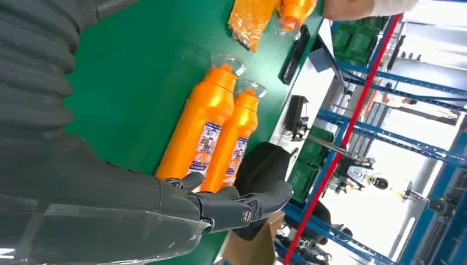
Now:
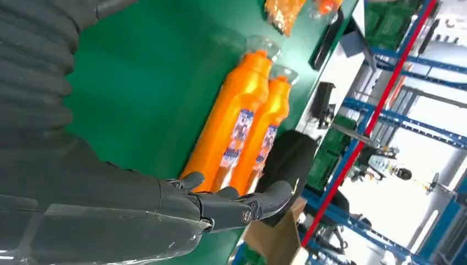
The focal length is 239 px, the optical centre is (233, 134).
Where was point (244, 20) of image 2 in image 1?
[208, 36]
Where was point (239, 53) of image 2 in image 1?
[205, 68]
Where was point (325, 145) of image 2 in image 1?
[305, 157]
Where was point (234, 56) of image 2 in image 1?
[200, 70]
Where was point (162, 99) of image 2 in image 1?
[123, 113]
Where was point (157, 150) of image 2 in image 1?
[120, 164]
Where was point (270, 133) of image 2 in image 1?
[239, 146]
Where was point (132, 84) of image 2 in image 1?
[90, 98]
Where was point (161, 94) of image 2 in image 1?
[122, 107]
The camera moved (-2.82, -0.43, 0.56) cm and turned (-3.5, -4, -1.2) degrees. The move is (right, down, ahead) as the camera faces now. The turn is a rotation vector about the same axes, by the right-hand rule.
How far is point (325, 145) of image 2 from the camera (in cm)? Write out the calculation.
Same point in image 1: (305, 157)
Lens distortion: small
Corrected for the turn = (305, 157) rotated by (3.5, 4, 1.2) degrees = (323, 144)
Shift in x = 323 − 325 = -2 px, too small to triangulate
Depth by eye ≈ 233.0 cm
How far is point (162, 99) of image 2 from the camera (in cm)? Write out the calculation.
Same point in image 1: (123, 113)
Lens distortion: small
Corrected for the turn = (123, 113) rotated by (3.5, 4, 1.2) degrees = (142, 97)
Shift in x = 142 − 162 = -20 px
Pixels from centre = 142 − 233 = -91 px
Depth = (focal length × move right − pixels from centre × move ahead) / shift = (239 × (-2.82) − (-91) × 0.56) / (-20) = (-673.98 − (-50.96)) / (-20) = -623.02 / (-20) = 31.2 cm
